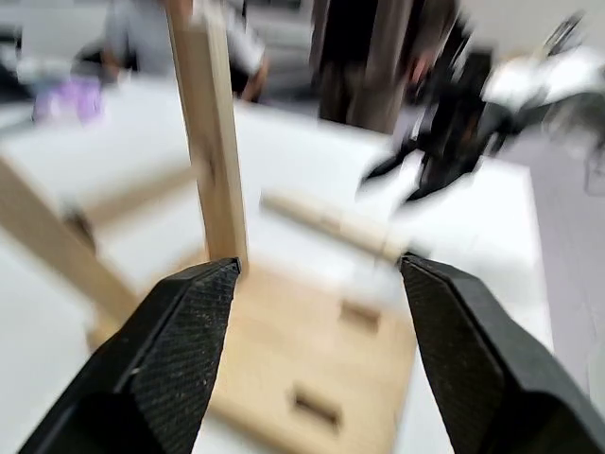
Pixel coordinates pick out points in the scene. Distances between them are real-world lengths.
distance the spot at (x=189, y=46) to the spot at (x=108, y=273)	149mm
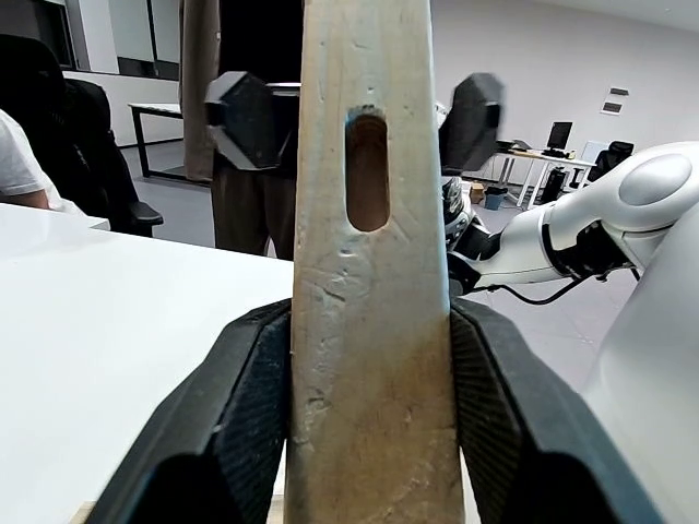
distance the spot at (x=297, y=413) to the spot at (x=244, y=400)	21mm
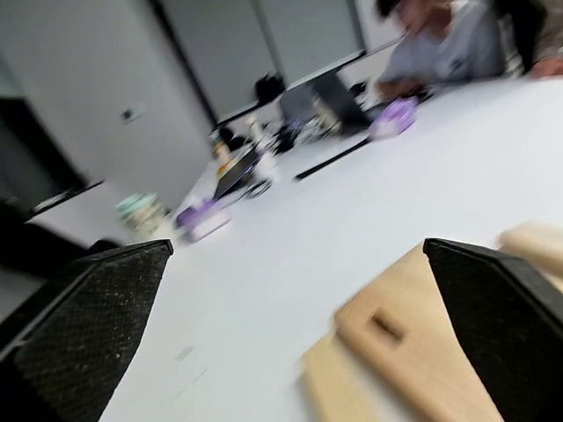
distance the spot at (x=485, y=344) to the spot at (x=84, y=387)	96mm
